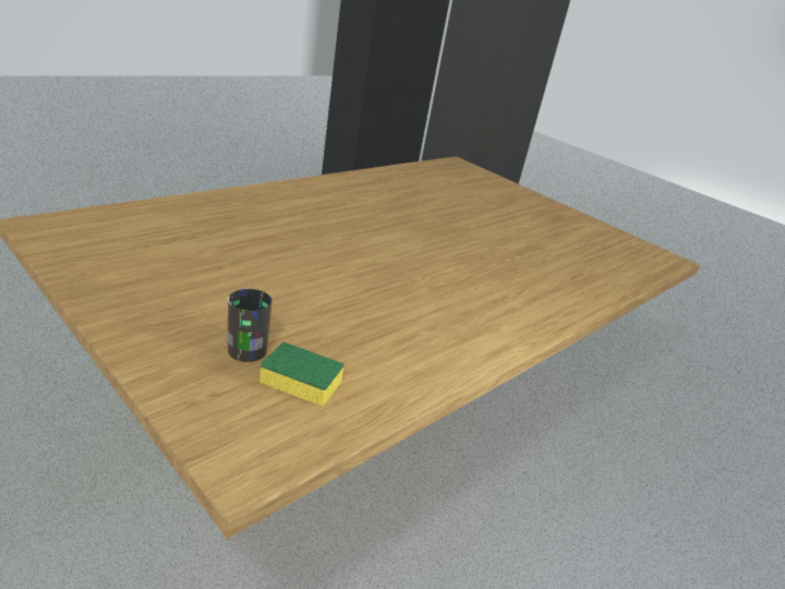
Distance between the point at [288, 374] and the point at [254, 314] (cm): 10.2
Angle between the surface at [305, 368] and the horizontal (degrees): 0
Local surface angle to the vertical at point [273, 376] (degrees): 1
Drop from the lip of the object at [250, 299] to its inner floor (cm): 9.2
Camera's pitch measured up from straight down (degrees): 61
